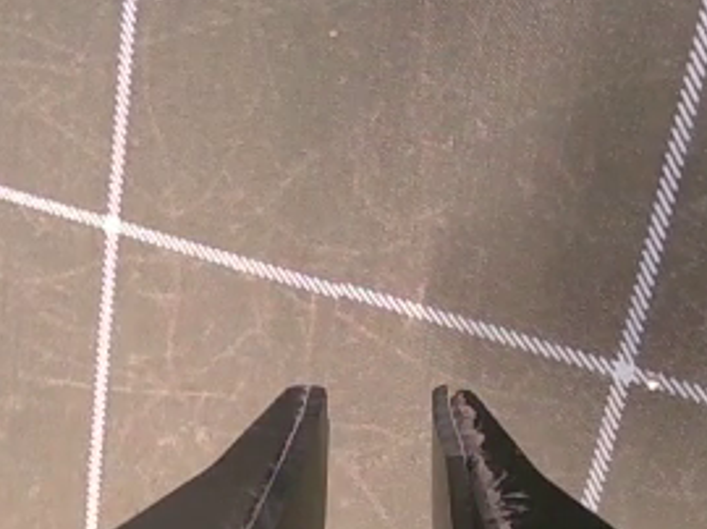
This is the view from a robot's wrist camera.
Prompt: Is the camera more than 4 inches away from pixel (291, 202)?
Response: Yes

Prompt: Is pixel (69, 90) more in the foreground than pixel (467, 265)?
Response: No

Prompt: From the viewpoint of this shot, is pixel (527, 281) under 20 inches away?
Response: Yes

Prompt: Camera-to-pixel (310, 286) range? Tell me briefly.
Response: Estimated at 7.8 inches.

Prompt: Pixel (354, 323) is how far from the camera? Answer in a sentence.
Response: Pixel (354, 323) sits about 7.7 inches away.

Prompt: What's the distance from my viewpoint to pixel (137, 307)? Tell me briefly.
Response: Somewhere near 8.6 inches.

